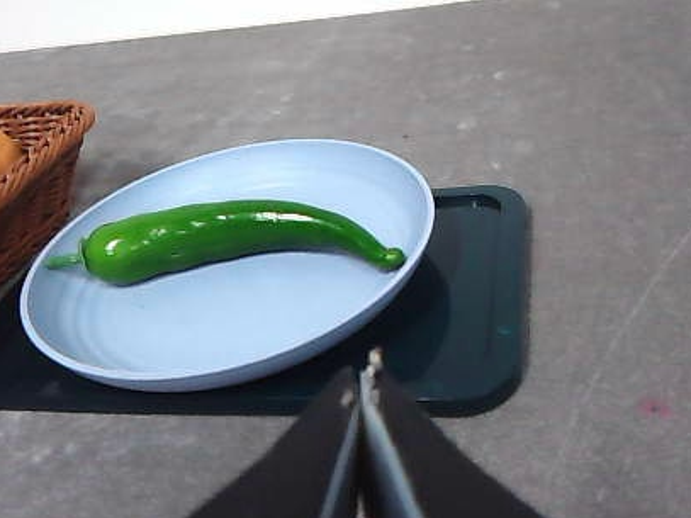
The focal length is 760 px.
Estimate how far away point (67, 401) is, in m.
0.335
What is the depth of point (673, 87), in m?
0.492
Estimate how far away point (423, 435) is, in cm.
10.3
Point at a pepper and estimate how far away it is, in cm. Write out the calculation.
Pixel: (141, 247)
Edges: (81, 248), (367, 231)
Apparent size = √((367 - 81)² + (248 - 231)²) = 287 px
True size ≈ 14.3 cm
Depth = focal length · true size / apparent size = 760 · 14.3 / 287 = 37.9 cm
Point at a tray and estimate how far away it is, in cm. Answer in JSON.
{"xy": [452, 335], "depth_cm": 32.8}
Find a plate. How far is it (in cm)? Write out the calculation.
Pixel: (236, 320)
Edges: (27, 334), (432, 199)
Apparent size = √((432 - 27)² + (334 - 199)²) = 427 px
True size ≈ 19.1 cm
Depth = focal length · true size / apparent size = 760 · 19.1 / 427 = 34.0 cm
